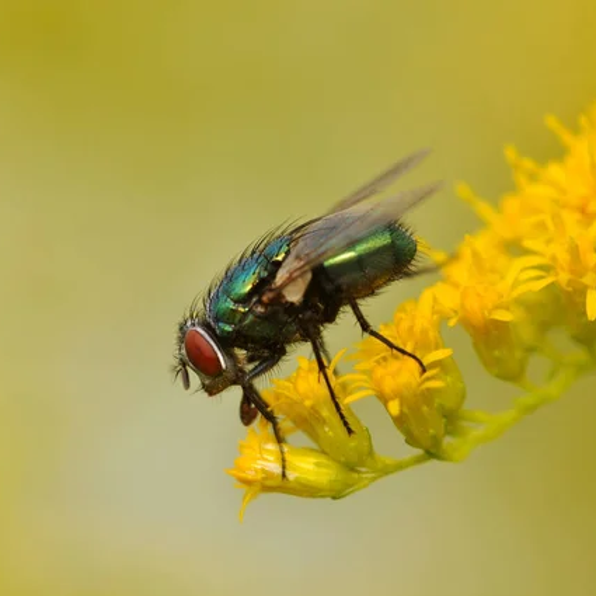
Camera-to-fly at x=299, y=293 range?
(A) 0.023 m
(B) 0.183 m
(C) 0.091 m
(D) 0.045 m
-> D
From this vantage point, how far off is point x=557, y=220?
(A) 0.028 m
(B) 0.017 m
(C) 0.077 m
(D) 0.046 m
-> D
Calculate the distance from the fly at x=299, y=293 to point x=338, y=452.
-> 0.005 m
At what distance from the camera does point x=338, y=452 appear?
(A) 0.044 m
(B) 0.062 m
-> A
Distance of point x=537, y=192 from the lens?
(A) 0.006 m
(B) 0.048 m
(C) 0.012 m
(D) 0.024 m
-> B
